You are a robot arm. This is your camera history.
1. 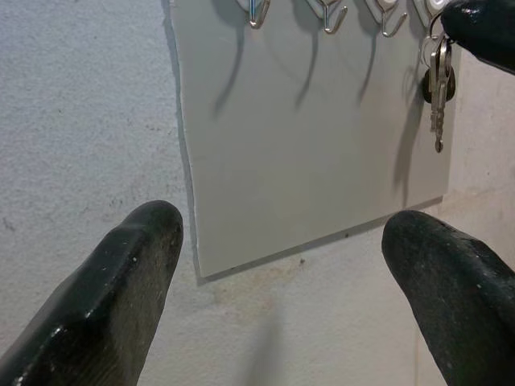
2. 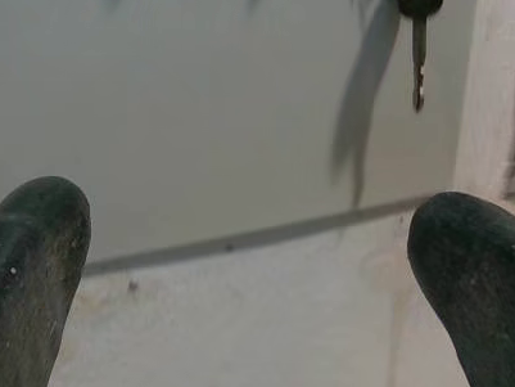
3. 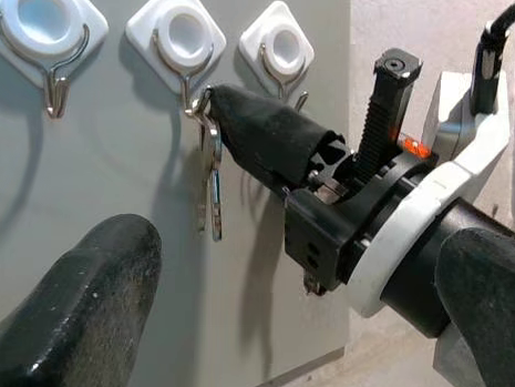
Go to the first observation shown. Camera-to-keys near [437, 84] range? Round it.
Roughly 21 centimetres

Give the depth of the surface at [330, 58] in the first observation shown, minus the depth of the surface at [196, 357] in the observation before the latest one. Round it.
-4 centimetres

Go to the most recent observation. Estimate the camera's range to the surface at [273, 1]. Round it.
Roughly 25 centimetres

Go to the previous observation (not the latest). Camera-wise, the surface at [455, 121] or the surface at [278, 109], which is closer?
The surface at [278, 109]

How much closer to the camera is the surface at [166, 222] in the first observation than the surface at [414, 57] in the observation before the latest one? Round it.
19 centimetres

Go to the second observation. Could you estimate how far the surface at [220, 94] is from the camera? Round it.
Roughly 24 centimetres

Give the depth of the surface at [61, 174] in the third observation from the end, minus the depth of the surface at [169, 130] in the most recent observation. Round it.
-4 centimetres

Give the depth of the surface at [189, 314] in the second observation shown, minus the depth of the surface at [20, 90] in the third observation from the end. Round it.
11 centimetres

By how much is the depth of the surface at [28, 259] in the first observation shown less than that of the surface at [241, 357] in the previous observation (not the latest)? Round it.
12 centimetres

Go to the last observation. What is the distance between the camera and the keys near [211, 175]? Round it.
Roughly 23 centimetres

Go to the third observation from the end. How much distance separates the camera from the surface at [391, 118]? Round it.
Roughly 29 centimetres

